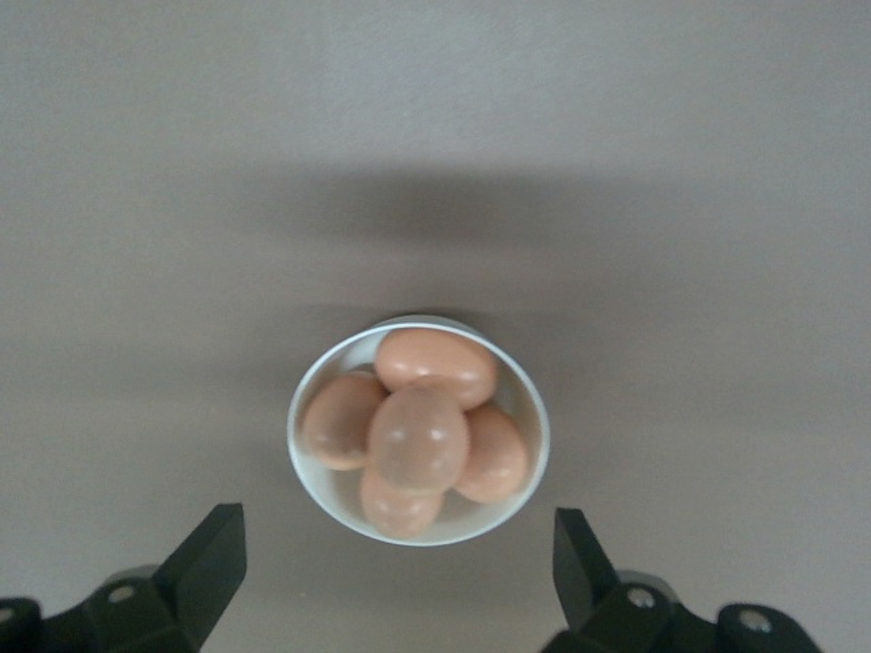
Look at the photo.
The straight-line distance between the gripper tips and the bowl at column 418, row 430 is 52 millimeters.
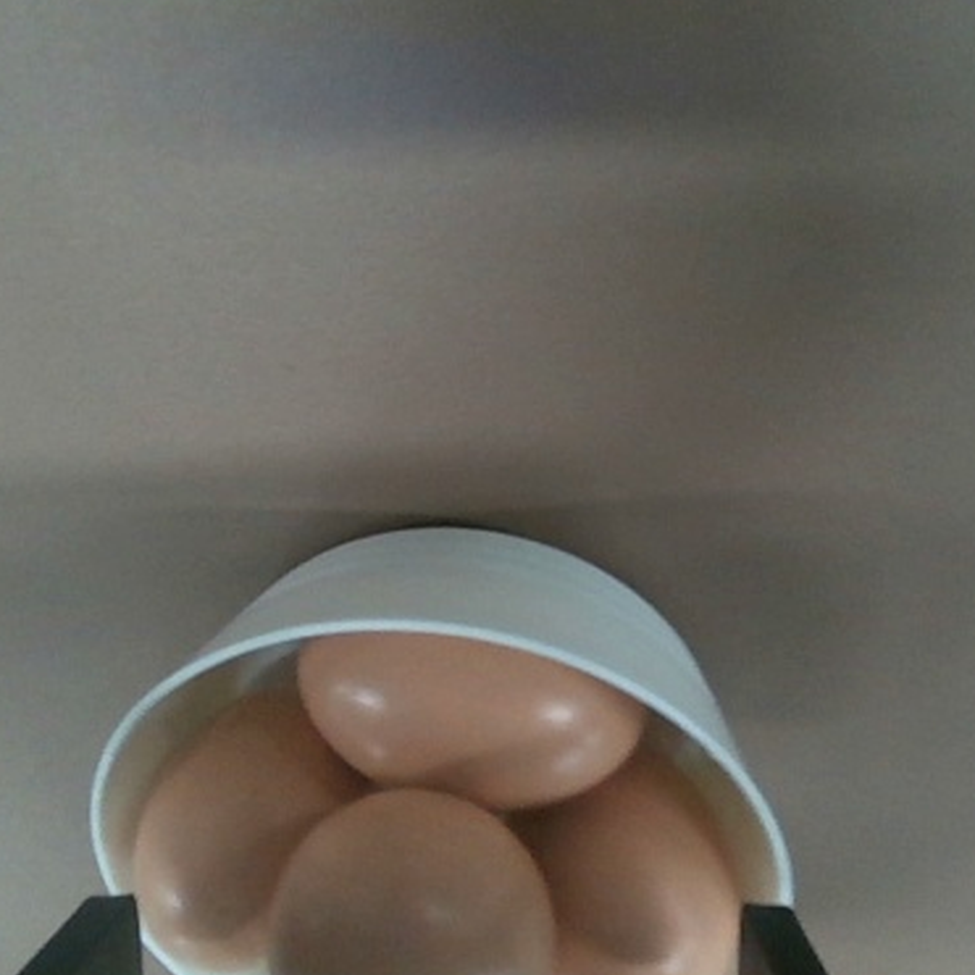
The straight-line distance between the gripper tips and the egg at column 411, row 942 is 24 millimeters.
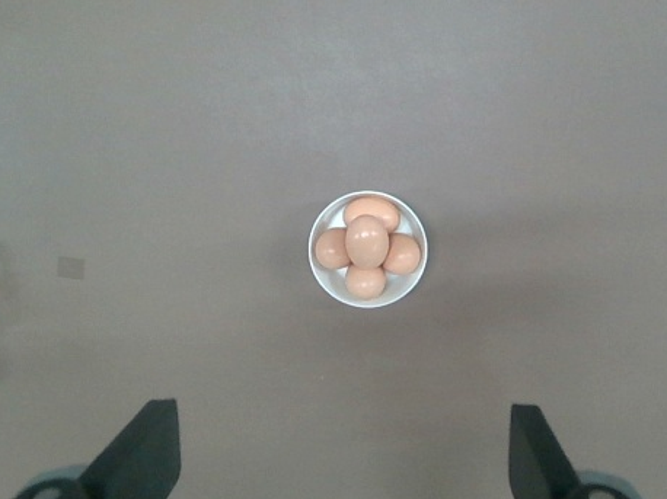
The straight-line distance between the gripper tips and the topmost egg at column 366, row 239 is 386 millimeters.
